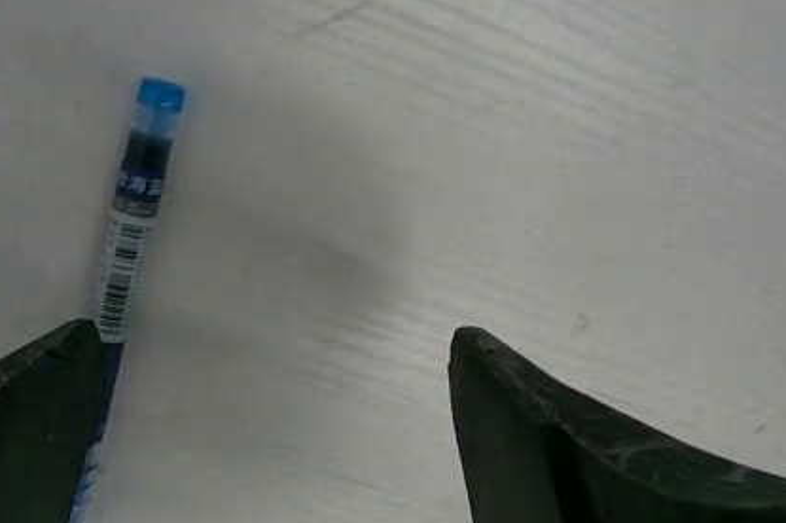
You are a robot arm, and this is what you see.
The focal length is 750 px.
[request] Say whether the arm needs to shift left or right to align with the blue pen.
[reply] left
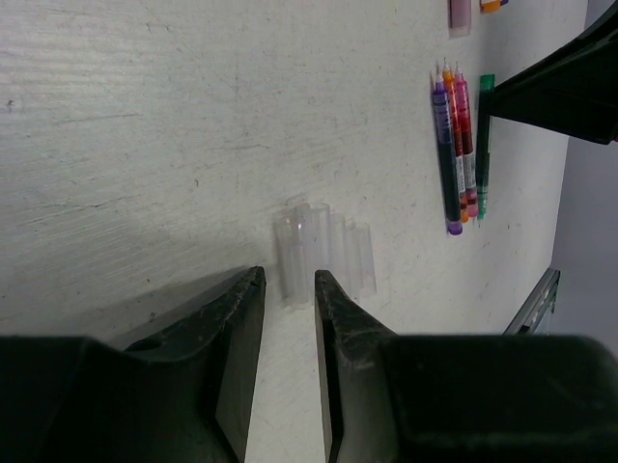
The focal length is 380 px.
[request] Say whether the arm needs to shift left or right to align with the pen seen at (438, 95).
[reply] right
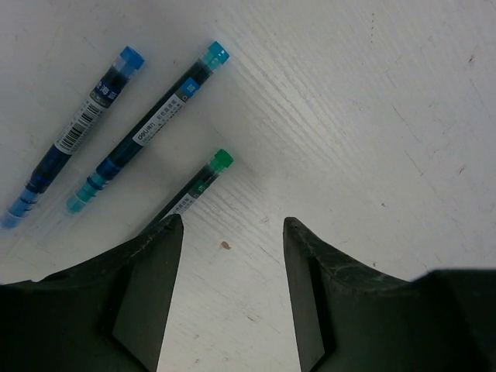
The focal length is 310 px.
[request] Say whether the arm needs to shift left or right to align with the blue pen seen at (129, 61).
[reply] left
